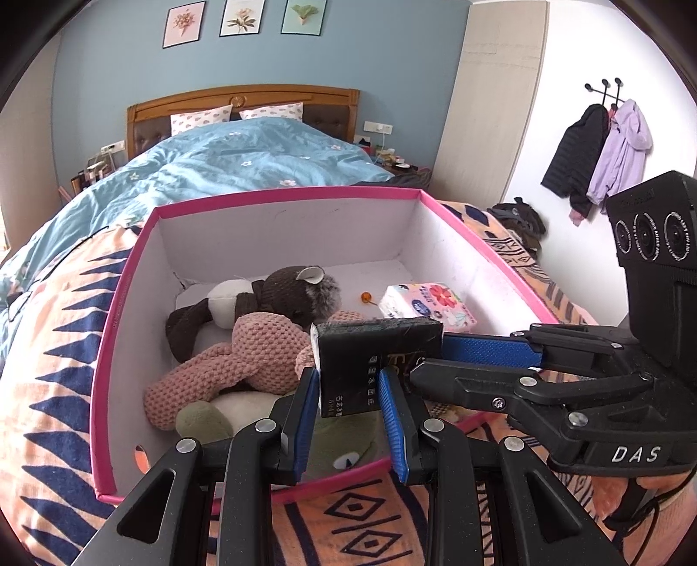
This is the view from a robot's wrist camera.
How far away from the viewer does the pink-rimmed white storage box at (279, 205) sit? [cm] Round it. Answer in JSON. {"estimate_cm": 24}
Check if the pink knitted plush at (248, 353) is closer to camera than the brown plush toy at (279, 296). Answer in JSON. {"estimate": true}
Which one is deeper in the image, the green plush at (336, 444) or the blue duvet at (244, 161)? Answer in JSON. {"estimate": "blue duvet"}
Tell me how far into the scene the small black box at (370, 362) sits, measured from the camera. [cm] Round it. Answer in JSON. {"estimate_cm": 11}
